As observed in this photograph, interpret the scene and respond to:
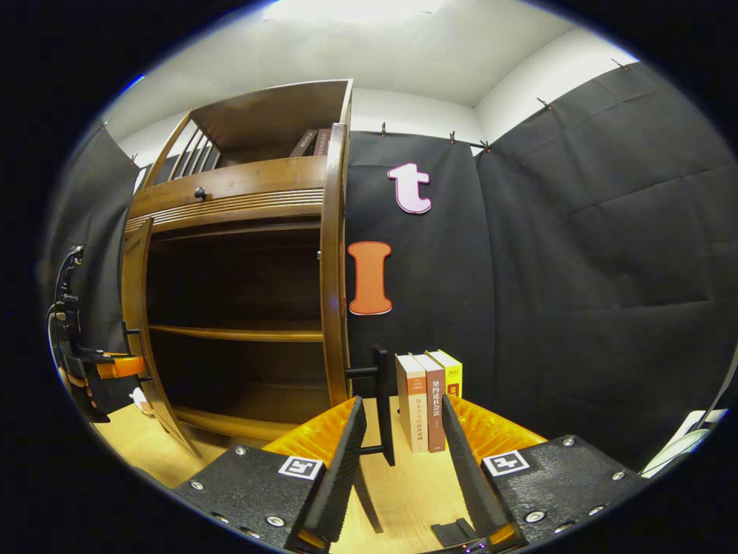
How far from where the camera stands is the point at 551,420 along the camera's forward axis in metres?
0.633

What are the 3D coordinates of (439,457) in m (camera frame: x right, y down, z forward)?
(0.166, 0.539, 0.465)

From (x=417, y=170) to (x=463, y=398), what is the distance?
4.310ft

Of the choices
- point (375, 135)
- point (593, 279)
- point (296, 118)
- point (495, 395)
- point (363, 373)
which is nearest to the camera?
point (363, 373)

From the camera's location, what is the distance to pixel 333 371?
0.148 metres

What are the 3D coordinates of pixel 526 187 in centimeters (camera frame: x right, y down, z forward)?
(71.3, -48.4, 90.5)

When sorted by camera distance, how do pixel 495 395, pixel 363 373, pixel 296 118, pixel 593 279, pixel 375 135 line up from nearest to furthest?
pixel 363 373
pixel 593 279
pixel 296 118
pixel 495 395
pixel 375 135

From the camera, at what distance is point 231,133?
75.2cm

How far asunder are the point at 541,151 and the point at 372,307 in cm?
113.4

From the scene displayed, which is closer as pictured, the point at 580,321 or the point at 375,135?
the point at 580,321

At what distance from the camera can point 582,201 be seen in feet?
2.038

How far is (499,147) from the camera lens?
1062 millimetres

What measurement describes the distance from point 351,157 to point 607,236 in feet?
3.942

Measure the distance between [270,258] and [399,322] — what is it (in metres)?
0.611

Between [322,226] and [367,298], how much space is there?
2.998 ft

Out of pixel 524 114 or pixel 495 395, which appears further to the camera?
pixel 524 114

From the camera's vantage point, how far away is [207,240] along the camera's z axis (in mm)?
500

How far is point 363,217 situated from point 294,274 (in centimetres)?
46.0

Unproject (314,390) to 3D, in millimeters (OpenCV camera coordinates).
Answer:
(-216, 473, 816)

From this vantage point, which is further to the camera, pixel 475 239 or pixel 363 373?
pixel 475 239

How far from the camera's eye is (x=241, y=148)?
88.3cm

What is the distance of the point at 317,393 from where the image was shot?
2.586ft

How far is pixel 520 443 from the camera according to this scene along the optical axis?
0.068m
